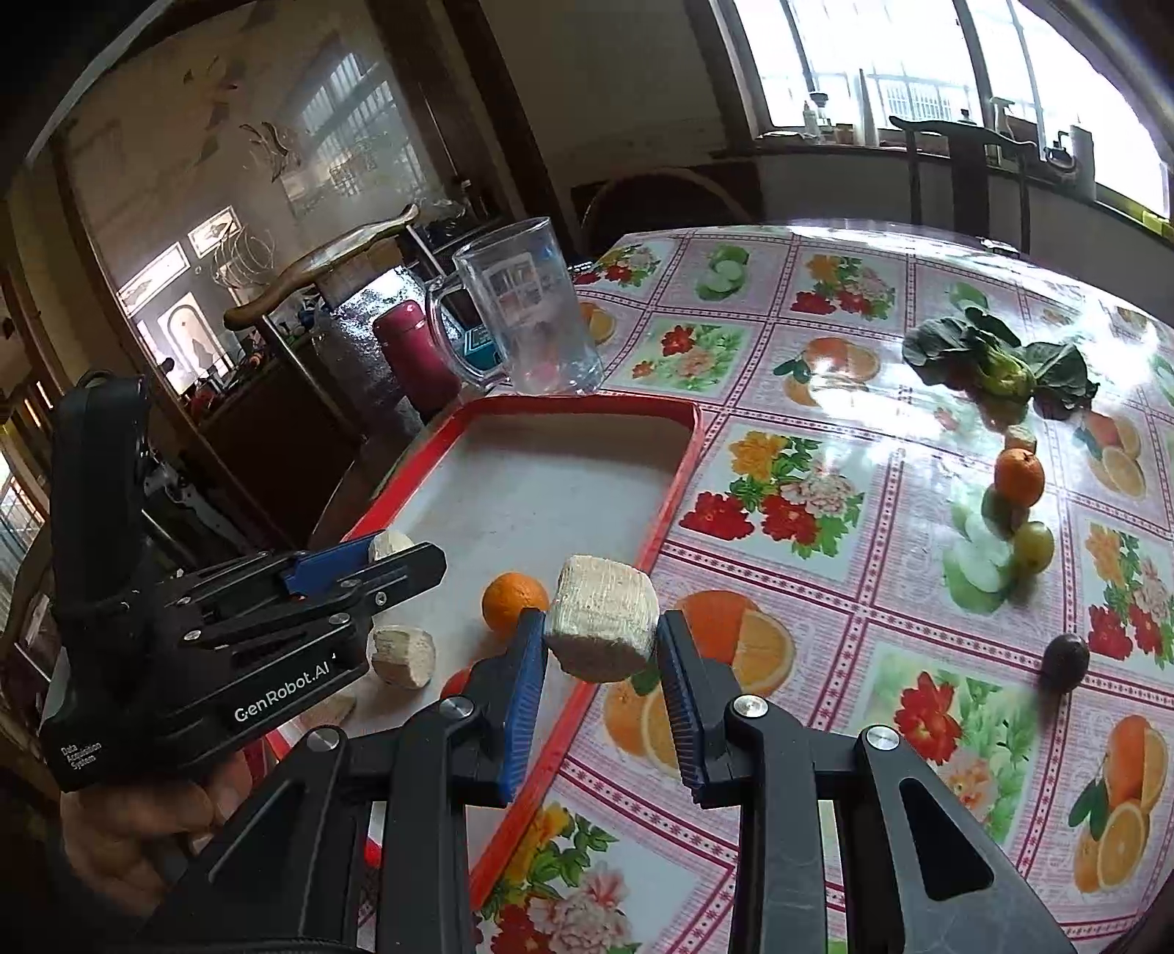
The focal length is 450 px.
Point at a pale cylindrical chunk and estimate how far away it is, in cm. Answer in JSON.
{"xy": [605, 610], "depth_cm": 11.5}
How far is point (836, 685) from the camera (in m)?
0.162
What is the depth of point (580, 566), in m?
0.126
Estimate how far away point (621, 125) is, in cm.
123.6
